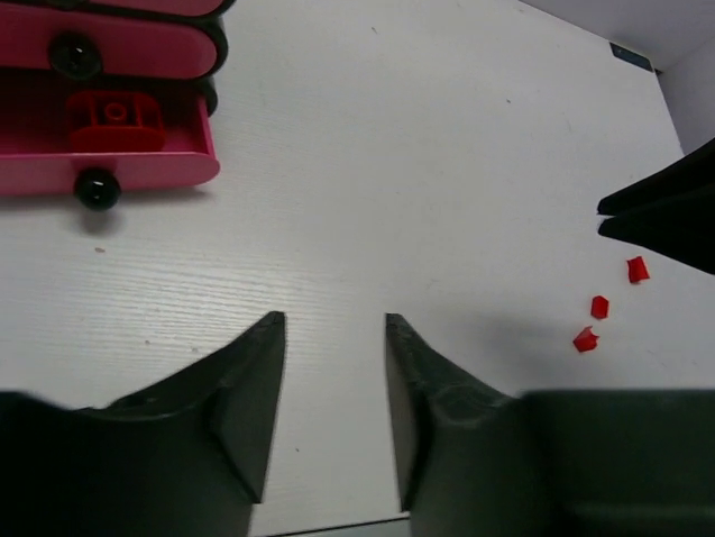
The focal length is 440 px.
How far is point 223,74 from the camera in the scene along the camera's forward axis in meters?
0.428

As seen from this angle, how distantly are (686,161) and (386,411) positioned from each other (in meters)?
0.290

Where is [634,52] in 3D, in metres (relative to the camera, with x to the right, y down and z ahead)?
(0.509, -0.397, 0.814)

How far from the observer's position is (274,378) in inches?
5.00

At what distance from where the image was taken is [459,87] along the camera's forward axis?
0.569 metres

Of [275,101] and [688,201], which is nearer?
[688,201]

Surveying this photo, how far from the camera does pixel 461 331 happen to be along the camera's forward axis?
17.51 inches

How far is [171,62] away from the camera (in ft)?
1.027

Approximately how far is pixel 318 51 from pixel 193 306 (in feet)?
1.047

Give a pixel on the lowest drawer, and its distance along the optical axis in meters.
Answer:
(111, 171), 0.318 meters

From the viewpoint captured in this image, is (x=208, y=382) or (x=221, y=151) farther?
(x=221, y=151)

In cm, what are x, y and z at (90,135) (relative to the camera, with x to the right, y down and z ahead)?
(-18.9, -9.4, 30.7)

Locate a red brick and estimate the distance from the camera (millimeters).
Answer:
(115,120), 313 millimeters

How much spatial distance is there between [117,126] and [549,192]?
1.628 ft

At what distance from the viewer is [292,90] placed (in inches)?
17.95

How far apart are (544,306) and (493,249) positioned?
88mm

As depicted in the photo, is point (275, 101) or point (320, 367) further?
point (275, 101)

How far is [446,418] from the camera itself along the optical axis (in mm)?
62

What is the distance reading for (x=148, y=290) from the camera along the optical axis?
0.336 meters
